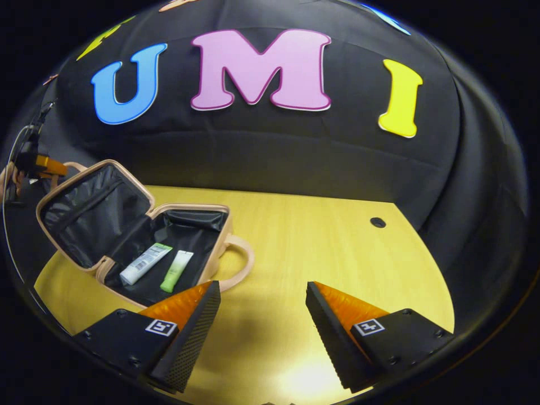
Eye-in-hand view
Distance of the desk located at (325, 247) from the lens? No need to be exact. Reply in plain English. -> Judging by eye, the desk located at (325, 247) is 16 in from the camera.
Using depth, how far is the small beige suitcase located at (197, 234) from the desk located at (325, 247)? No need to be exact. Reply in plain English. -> Between the small beige suitcase located at (197, 234) and the desk located at (325, 247), the distance is 13 in.
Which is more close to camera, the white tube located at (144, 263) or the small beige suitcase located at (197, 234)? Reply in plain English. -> In the comparison between the white tube located at (144, 263) and the small beige suitcase located at (197, 234), the closer to the camera is the white tube.
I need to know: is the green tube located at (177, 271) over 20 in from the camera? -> No.
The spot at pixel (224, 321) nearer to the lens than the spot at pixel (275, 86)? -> Yes.
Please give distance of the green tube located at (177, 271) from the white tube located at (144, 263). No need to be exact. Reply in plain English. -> The distance from the green tube located at (177, 271) to the white tube located at (144, 263) is 3 in.
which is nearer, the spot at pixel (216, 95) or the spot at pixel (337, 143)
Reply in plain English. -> Between the spot at pixel (337, 143) and the spot at pixel (216, 95), the nearer to the camera turns out to be the spot at pixel (216, 95).
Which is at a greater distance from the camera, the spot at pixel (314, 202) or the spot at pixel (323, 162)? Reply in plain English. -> Comparing the spot at pixel (323, 162) and the spot at pixel (314, 202), the more distant object is the spot at pixel (314, 202).
